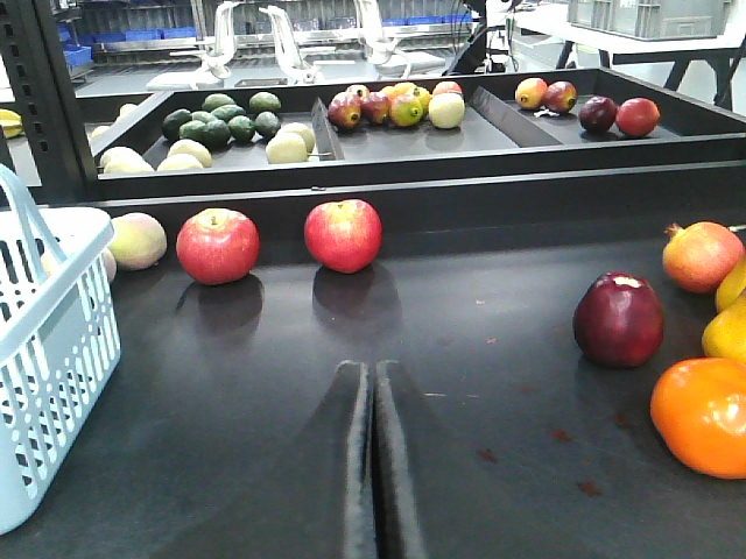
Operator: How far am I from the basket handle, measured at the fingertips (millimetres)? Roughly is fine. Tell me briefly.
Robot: Something like 373 mm.
